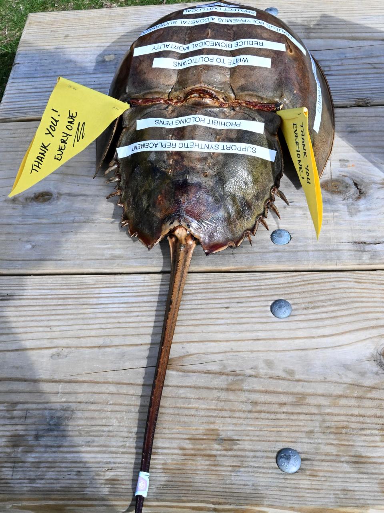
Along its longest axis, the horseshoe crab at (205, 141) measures 46cm.
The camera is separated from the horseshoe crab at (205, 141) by 62cm.
